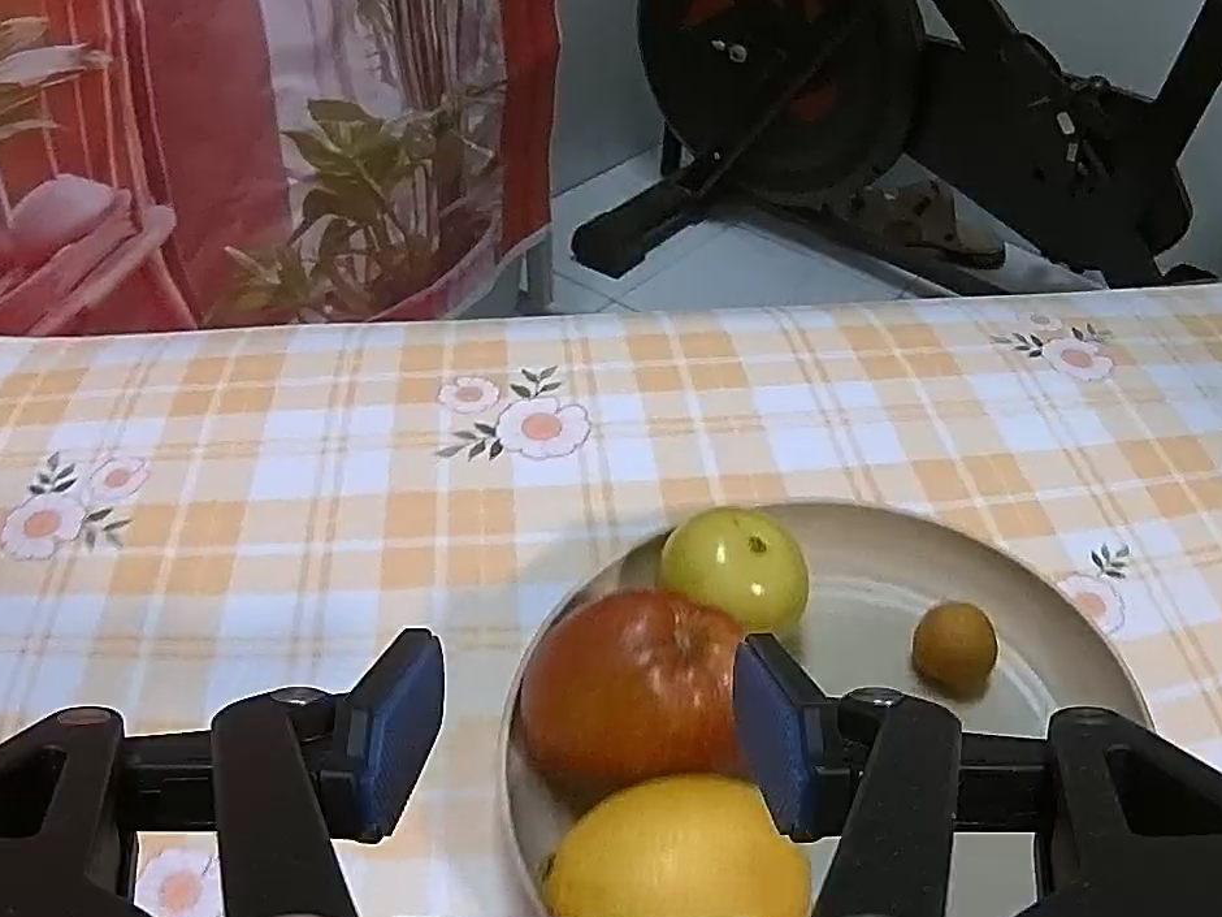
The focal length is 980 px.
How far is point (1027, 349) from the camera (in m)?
0.45
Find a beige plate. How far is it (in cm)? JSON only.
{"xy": [880, 566], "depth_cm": 32.2}
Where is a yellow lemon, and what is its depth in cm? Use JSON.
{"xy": [679, 848], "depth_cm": 20.4}
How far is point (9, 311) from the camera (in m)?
0.54
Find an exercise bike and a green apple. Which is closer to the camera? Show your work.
Exercise bike: at (794, 66), depth ≈ 127.2 cm
Green apple: at (729, 561), depth ≈ 28.4 cm
Comparison: 28.4 < 127.2
Closer to the camera: green apple
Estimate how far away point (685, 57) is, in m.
1.40
